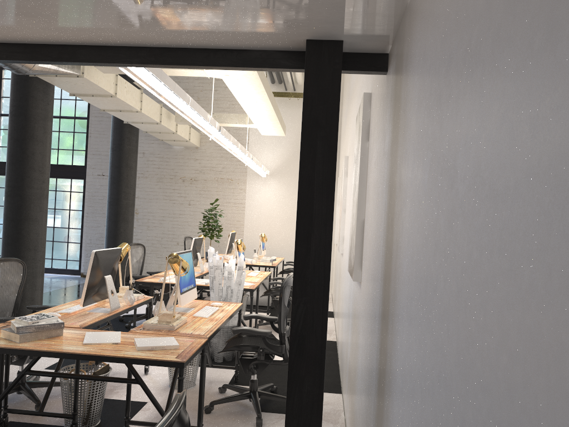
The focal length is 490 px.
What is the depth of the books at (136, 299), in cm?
435.2
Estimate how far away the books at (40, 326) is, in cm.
294.7
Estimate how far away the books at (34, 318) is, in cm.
295.6
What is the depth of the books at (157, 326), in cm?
345.3
